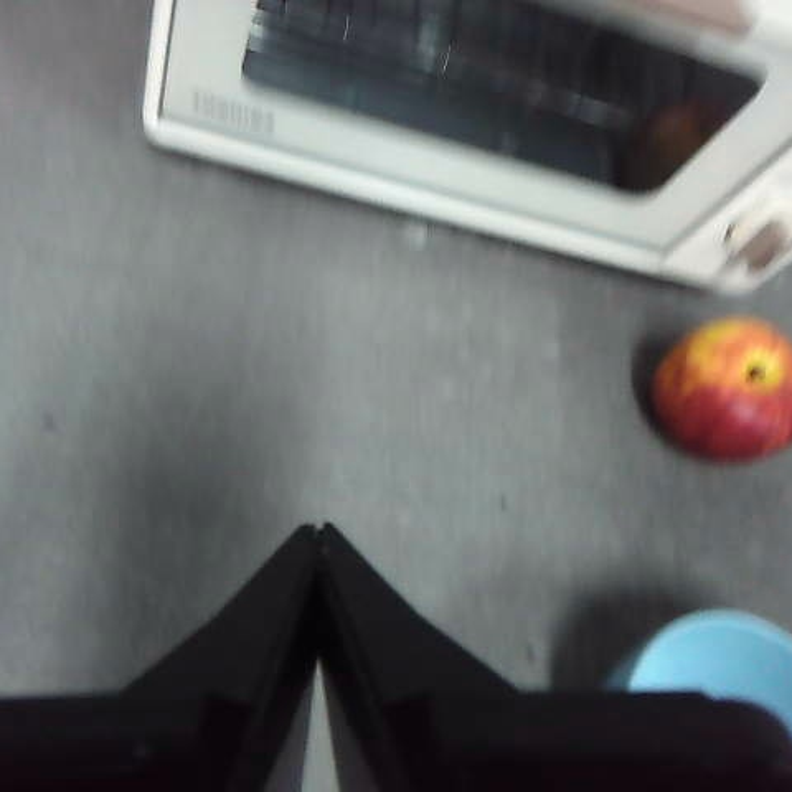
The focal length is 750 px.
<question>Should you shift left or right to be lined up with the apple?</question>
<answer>Right.</answer>
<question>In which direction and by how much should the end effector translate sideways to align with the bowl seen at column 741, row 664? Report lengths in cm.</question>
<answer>Right 18.3cm.</answer>
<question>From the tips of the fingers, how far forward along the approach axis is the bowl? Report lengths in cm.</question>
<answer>15.9cm.</answer>
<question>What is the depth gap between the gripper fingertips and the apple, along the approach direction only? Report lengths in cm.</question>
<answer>25.7cm.</answer>
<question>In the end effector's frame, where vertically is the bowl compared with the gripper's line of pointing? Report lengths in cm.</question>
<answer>Down 15.1cm.</answer>
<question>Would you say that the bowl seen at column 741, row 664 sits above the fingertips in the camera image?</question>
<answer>No.</answer>
